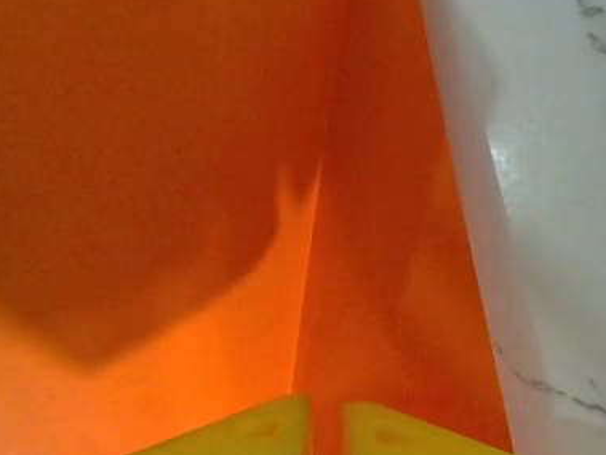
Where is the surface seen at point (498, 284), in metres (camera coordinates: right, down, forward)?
(0.028, 0.008, 0.091)

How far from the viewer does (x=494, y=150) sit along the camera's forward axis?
90mm

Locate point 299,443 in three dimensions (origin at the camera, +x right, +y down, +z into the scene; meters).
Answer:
(0.000, 0.026, 0.077)

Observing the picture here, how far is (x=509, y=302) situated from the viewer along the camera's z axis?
90 mm

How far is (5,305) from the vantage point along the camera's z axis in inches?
3.27

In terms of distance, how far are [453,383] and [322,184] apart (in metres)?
0.039

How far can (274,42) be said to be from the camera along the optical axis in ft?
0.324

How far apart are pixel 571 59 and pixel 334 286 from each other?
51mm

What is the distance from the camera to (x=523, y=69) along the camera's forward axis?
85 millimetres

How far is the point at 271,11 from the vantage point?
98 millimetres

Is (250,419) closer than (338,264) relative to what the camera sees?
Yes

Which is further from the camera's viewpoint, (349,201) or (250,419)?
(349,201)

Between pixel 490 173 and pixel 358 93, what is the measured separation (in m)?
0.026

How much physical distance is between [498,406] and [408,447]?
2.3 cm

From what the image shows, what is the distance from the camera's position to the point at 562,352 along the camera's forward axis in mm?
85

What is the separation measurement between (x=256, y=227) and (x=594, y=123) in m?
0.053

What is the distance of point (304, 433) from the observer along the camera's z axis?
0.080 meters

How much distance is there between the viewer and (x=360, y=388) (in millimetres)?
103

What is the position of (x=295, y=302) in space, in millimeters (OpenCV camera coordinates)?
(-1, 13, 112)
